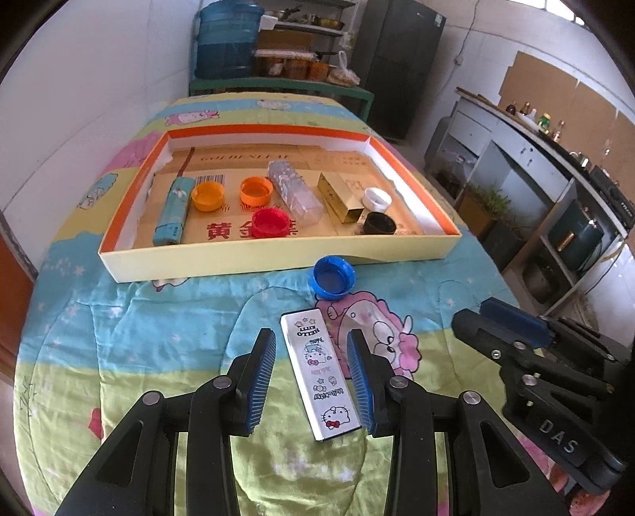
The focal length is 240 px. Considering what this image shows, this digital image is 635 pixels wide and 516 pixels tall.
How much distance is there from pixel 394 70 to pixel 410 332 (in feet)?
7.25

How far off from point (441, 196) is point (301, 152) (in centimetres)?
21.5

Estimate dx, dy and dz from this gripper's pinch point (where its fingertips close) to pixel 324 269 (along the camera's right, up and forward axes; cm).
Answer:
(0.8, 3.7, 4.5)

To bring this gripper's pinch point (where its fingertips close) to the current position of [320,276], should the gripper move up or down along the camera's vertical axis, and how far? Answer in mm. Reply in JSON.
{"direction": "up", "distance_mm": 32}

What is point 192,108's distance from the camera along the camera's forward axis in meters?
0.42

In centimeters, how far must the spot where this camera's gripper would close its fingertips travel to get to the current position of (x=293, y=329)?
1.5

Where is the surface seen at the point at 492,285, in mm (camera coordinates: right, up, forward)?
(199, -15, 218)

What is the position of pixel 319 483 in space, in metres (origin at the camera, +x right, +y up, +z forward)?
(0.003, -0.111, 0.094)

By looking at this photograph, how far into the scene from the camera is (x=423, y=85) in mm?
1554

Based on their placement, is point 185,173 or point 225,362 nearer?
point 225,362

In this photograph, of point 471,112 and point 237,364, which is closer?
point 237,364

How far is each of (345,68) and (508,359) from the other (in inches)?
47.29

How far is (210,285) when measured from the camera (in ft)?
0.52

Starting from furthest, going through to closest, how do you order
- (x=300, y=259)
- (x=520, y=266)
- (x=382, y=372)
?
(x=520, y=266)
(x=300, y=259)
(x=382, y=372)

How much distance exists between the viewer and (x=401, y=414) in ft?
0.20

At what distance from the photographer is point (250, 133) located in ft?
0.94

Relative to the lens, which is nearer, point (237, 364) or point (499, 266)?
point (237, 364)

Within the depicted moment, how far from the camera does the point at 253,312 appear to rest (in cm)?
15.3

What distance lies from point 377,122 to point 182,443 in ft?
7.68

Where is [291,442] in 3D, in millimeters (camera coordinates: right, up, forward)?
(-11, -90, 108)

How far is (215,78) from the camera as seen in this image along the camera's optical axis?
70.1cm

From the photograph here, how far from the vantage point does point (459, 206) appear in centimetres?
119.9

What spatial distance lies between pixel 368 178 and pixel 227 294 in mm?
225

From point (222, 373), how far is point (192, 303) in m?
0.05

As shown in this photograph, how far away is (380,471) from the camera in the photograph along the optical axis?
10.2 centimetres

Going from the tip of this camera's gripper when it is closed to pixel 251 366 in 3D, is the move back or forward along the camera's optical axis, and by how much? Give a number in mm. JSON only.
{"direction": "back", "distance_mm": 43}

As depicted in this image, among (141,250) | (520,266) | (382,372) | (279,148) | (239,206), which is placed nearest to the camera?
(382,372)
